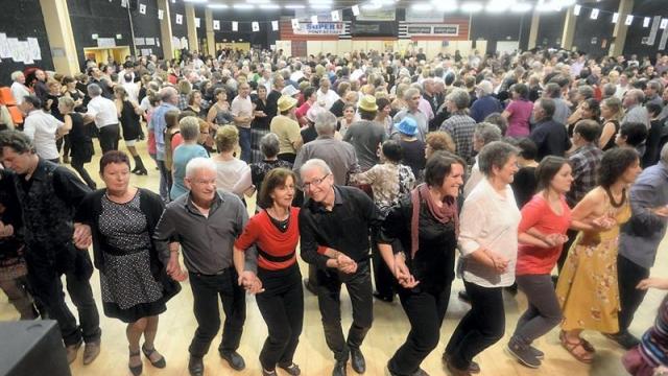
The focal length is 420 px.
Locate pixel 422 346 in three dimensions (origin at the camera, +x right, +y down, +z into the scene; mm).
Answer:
(502, 900, 2375)

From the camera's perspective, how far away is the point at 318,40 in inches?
928

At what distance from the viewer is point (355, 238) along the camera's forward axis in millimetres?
2354

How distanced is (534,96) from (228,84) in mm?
5099

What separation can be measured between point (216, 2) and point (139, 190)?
20.0 m

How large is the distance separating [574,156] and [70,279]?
12.3 feet

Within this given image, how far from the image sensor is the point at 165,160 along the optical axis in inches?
179

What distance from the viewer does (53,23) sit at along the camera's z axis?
10062 mm

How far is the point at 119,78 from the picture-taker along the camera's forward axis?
993 cm

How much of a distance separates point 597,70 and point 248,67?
825cm

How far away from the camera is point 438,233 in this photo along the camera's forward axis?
2.24 metres

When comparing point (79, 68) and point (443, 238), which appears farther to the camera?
point (79, 68)

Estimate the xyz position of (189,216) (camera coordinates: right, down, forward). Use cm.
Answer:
(-80, 16, 232)

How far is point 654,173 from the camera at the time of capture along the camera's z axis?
2637 mm

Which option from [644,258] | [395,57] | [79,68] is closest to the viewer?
[644,258]

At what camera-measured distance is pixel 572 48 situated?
19359mm

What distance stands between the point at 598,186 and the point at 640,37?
17274mm

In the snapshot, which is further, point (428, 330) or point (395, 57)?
point (395, 57)

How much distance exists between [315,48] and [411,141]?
21.3 meters

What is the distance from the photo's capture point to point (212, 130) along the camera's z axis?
555cm

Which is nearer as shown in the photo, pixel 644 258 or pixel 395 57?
pixel 644 258

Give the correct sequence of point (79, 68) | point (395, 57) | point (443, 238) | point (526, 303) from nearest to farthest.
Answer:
1. point (443, 238)
2. point (526, 303)
3. point (79, 68)
4. point (395, 57)

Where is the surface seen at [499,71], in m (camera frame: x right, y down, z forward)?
(4.21, -2.96, 10.62)
